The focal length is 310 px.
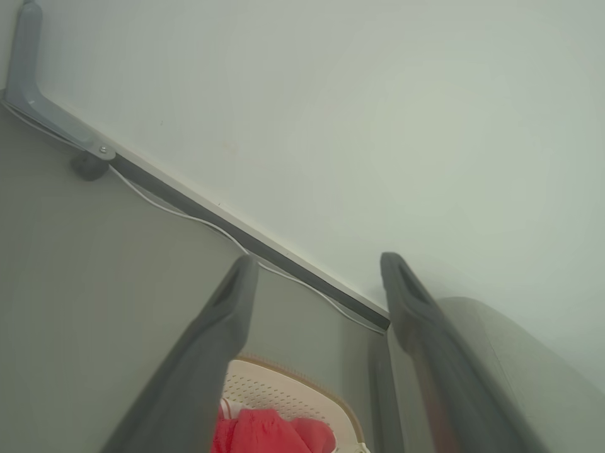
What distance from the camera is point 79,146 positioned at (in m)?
0.639

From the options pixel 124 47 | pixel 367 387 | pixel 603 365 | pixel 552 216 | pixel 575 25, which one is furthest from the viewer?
pixel 603 365

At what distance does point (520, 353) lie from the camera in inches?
21.68

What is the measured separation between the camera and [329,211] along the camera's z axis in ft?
2.382

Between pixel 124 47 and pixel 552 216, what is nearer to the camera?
pixel 124 47

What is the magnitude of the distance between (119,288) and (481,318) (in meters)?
0.711

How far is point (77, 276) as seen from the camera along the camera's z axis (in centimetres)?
52.4

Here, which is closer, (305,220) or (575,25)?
(575,25)

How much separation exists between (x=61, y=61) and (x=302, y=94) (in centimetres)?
45.9

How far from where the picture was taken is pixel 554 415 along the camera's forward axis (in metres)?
0.452

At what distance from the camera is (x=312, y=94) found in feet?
1.885

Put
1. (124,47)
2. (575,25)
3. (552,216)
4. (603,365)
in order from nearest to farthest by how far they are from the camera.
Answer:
(575,25) → (124,47) → (552,216) → (603,365)

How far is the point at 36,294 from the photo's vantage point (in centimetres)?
47.0

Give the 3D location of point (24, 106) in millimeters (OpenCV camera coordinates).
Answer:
(-519, -225, 589)

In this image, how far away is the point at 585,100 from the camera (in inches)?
19.94

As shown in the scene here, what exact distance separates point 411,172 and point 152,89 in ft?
1.771

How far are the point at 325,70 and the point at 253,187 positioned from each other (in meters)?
0.292

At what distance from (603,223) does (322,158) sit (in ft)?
2.215

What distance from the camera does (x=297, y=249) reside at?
2.657 feet

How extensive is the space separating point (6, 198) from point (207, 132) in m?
0.360

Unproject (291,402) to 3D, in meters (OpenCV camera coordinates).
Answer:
(-0.017, 0.292, 0.493)

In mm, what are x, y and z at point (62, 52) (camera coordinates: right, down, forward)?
(-444, -323, 585)

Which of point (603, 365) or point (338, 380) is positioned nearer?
point (338, 380)
